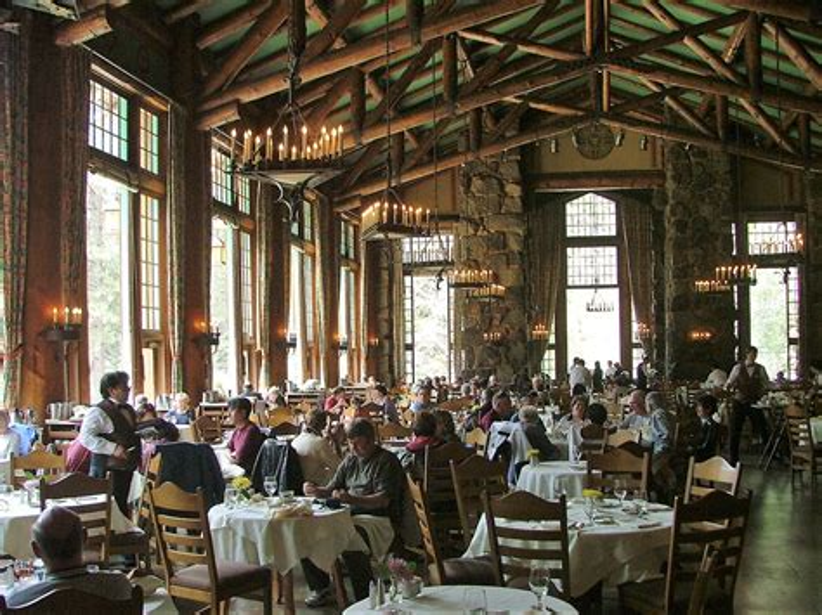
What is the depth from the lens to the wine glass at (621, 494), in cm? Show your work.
Edge pixels: (620, 478), (621, 506)
Actual size across the view ≈ 17.6 cm
Size in pixels = √((621 − 620)² + (506 − 478)²) = 28 px
Focal length ≈ 1070 px
Depth = focal length × actual size ÷ size in pixels = 1070 × 17.6 ÷ 28 = 672.6 cm
